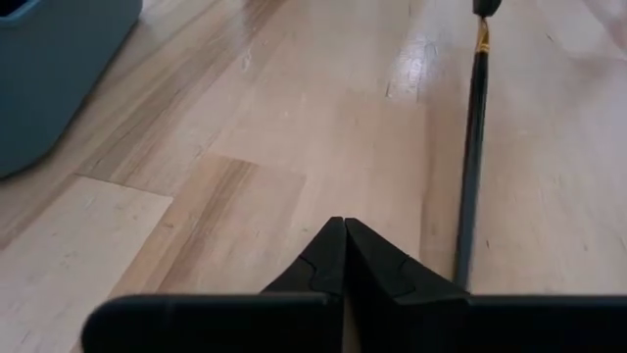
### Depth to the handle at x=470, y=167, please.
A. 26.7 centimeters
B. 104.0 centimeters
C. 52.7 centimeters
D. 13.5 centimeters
D.

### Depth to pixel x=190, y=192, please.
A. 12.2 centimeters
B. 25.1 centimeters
A.

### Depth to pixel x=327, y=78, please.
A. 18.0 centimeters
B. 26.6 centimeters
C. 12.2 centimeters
A.

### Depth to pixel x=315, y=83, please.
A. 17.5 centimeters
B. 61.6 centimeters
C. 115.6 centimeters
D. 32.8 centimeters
A.

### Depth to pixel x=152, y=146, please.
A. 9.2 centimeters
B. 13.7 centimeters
B.

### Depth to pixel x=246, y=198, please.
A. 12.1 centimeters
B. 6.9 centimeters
A.

